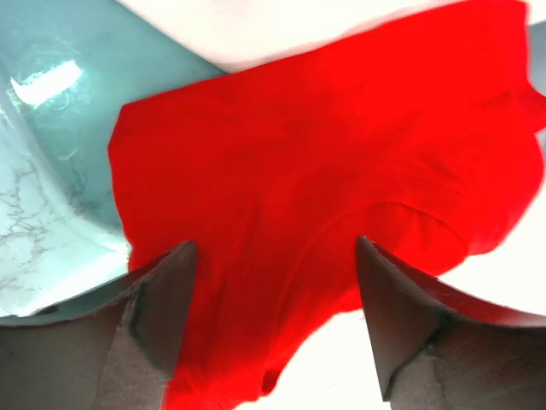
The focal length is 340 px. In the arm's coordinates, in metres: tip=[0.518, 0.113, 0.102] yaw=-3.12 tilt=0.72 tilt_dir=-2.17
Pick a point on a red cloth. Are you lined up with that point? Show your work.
Red cloth: at (389, 134)
Going straight down, the gripper lands at: (260, 236)
Offset right in the picture ≈ 0.091 m
Offset up in the picture ≈ 0.044 m
Picture right, in the arm's axes = (cos(yaw), sin(yaw)) = (cos(-3.12), sin(-3.12)) = (-1.000, -0.022)
Picture up, in the arm's axes = (-sin(yaw), cos(yaw)) = (0.022, -1.000)
Move = offset right × picture right + offset up × picture up = 0.091 × (-1.000, -0.022) + 0.044 × (0.022, -1.000) = (-0.090, -0.046) m
Goal = tip + move = (0.518, 0.113) + (-0.090, -0.046) = (0.428, 0.067) m
Length of the move = √((-0.090)² + (-0.046)²) = 0.101 m
Lined up (within 0.02 m)? 0.101 ≥ 0.02, so no
